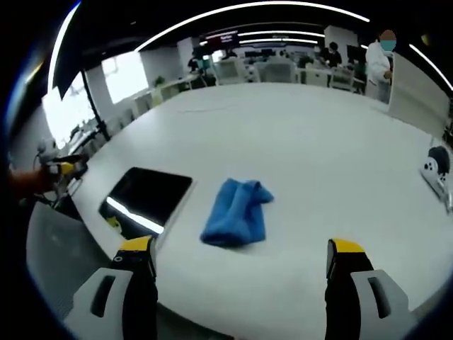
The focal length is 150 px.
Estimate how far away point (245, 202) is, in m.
0.182
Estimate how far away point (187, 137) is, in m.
0.408
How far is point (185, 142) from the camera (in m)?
0.390
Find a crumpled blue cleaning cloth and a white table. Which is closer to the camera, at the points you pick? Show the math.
Crumpled blue cleaning cloth: pixel (234, 214), depth ≈ 17.0 cm
White table: pixel (318, 149), depth ≈ 28.5 cm
Depths: 17.0 < 28.5
Answer: crumpled blue cleaning cloth
